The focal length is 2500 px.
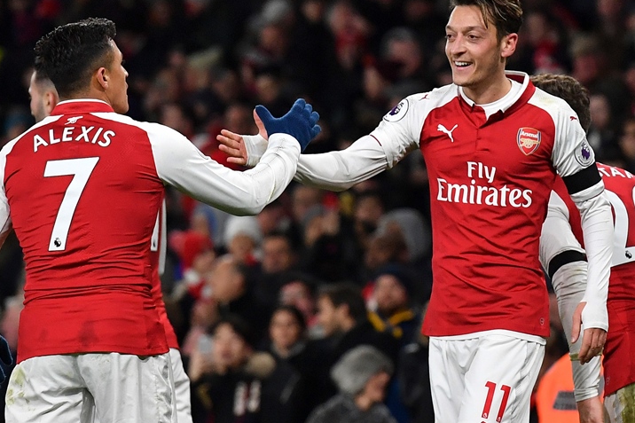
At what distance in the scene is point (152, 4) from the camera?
31.6 meters

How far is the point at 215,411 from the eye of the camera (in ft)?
56.8

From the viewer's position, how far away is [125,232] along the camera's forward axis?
9158mm

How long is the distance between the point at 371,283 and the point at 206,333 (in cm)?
196

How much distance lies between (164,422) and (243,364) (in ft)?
26.6

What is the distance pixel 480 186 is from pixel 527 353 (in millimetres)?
701

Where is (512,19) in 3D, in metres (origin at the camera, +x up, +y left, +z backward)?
(0.80, -0.81, -10.43)

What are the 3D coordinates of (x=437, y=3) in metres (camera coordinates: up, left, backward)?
(2.26, -1.31, -27.27)

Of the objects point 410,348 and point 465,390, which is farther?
point 410,348

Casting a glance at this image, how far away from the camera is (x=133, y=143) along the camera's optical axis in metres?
9.24

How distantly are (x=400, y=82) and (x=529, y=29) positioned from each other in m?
1.82

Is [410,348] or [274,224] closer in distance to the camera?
[410,348]

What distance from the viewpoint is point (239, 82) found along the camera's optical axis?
27082 millimetres

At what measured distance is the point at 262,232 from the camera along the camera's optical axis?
2286 centimetres

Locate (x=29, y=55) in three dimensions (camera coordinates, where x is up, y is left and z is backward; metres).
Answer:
(1.94, 3.58, -31.07)

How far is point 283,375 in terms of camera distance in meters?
17.2

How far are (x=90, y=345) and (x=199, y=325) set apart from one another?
10.3 meters

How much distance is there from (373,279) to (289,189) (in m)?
4.29

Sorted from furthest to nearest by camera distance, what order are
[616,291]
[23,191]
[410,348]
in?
[410,348]
[616,291]
[23,191]

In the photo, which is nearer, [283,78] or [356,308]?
[356,308]

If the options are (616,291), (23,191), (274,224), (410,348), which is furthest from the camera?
(274,224)

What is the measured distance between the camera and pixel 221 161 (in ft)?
75.7

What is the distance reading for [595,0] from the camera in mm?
24974
